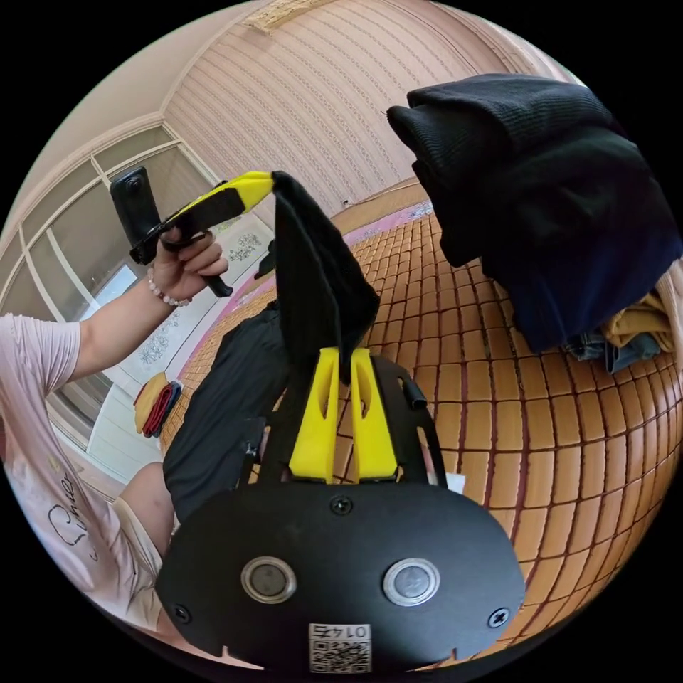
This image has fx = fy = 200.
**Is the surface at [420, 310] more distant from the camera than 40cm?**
No

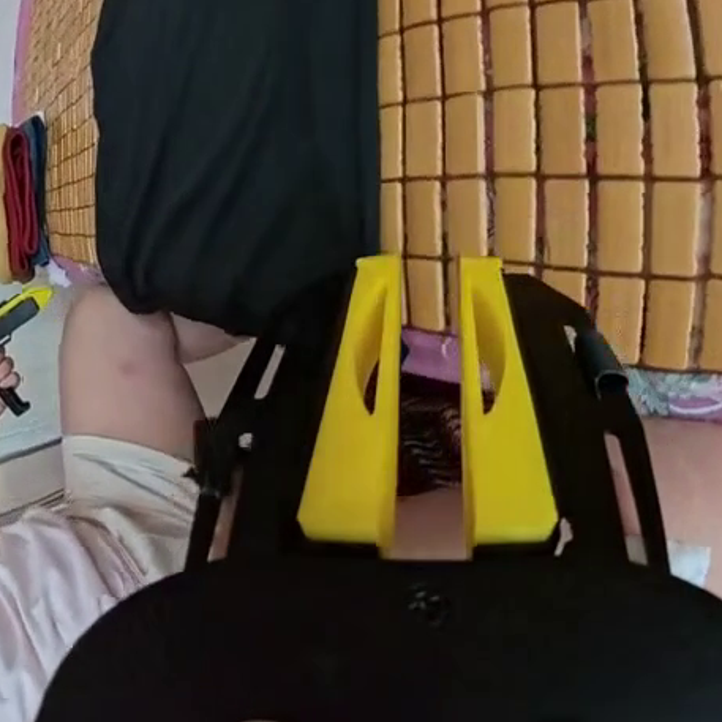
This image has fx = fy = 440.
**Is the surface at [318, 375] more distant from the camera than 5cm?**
Yes

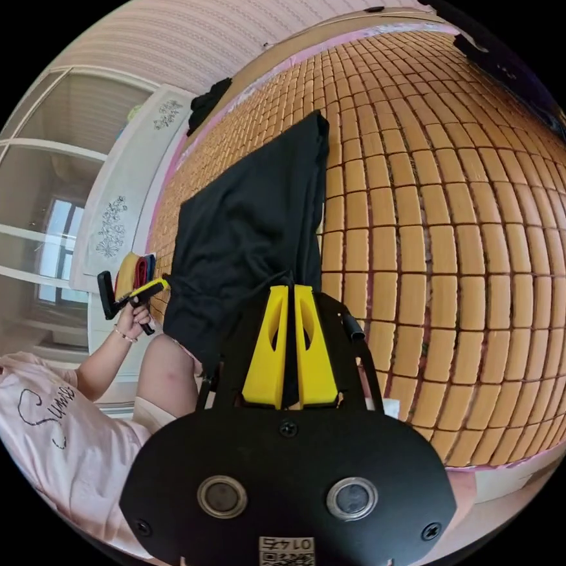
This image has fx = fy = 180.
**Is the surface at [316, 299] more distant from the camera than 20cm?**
No

